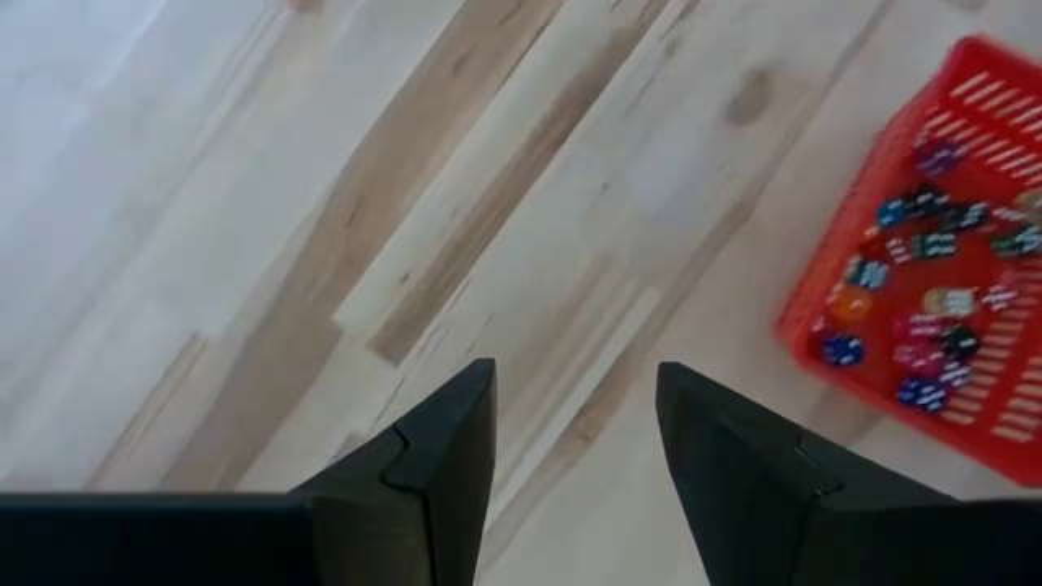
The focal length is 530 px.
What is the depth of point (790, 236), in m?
0.271
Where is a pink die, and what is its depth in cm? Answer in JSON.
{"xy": [917, 357], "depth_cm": 25.5}
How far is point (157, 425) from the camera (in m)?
0.282
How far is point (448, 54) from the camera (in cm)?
28.0
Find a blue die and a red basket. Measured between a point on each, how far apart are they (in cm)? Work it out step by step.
Blue die: at (840, 347), depth ≈ 25.5 cm
Red basket: at (974, 108), depth ≈ 23.8 cm
Gap in the image plane ≈ 12.2 cm
Depth gap = 25.5 - 23.8 = 1.7 cm
Straight-line distance = √(gap in the image plane² + depth gap²) = √(12.2² + 1.7²) = 12.3 cm
